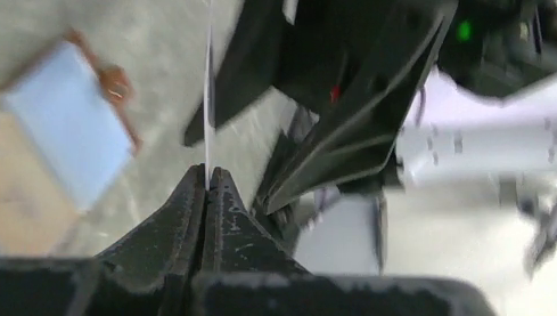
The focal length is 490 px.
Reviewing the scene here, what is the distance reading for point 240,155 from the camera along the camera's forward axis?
0.549 metres

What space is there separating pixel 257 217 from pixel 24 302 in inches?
21.84

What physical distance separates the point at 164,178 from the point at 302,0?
213 millimetres

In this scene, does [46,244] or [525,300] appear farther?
[525,300]

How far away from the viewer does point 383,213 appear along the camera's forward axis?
3.679 ft

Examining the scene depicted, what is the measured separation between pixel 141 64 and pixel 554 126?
411mm

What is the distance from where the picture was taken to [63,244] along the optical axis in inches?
12.38

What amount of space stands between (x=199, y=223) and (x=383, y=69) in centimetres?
15.7

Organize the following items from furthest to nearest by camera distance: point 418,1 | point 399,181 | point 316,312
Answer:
point 399,181
point 418,1
point 316,312

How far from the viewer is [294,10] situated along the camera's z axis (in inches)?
11.38

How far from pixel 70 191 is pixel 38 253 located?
44 mm

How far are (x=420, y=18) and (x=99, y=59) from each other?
0.237m

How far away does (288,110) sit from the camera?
687 millimetres

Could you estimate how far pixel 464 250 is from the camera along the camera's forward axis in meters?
1.452

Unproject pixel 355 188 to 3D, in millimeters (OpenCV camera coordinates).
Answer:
(92, 36, 609)

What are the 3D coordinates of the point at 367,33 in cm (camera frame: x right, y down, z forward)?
(4.5, -6.4, 25.5)

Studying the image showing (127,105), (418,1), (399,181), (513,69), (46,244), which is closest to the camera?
(418,1)

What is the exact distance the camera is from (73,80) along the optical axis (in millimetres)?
314

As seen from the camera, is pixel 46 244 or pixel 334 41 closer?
pixel 334 41

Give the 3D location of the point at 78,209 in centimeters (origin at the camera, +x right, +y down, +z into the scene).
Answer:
(-13.2, 3.4, 31.7)

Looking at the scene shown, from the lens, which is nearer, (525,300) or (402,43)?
(402,43)

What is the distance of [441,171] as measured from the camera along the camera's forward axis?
1.835 ft

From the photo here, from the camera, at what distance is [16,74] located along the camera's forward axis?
28.7cm
